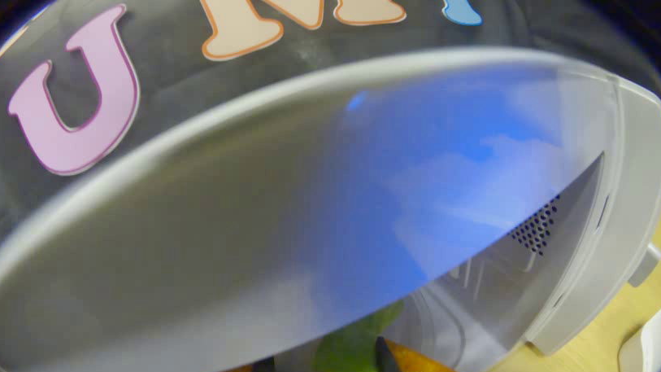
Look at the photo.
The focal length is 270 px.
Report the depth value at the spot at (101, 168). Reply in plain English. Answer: Seen from the camera, the spot at (101, 168) lies at a depth of 278 mm.
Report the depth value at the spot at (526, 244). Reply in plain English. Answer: Seen from the camera, the spot at (526, 244) lies at a depth of 105 mm.
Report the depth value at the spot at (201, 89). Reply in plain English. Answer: Seen from the camera, the spot at (201, 89) lies at a depth of 313 mm.
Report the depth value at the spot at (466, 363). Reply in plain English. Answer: Seen from the camera, the spot at (466, 363) lies at a depth of 134 mm.
